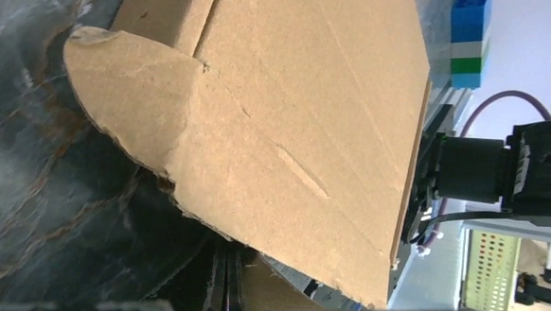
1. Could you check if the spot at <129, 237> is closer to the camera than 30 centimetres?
yes
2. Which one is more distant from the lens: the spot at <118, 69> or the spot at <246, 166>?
the spot at <246, 166>
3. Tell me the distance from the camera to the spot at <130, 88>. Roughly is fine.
8 centimetres
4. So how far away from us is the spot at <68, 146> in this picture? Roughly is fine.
10 centimetres
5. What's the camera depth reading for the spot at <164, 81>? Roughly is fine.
8 centimetres
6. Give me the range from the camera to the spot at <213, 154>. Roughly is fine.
9 centimetres
